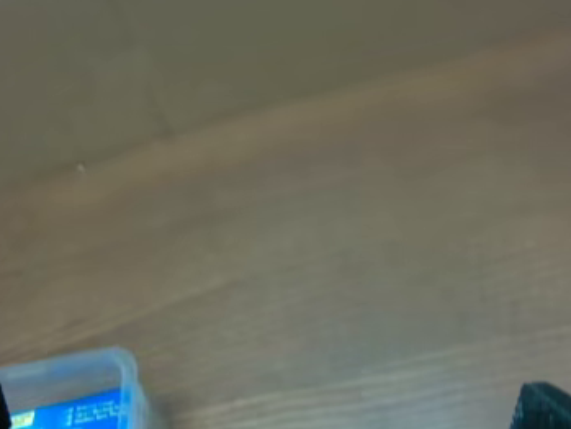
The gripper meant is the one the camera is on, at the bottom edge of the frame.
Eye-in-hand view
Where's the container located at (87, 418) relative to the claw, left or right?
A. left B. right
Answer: A.
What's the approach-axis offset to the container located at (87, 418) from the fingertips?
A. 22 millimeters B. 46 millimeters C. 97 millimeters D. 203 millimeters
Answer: D.
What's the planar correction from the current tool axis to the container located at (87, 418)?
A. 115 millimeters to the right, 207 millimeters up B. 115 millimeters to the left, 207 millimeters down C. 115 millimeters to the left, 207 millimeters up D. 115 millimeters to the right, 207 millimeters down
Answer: B.
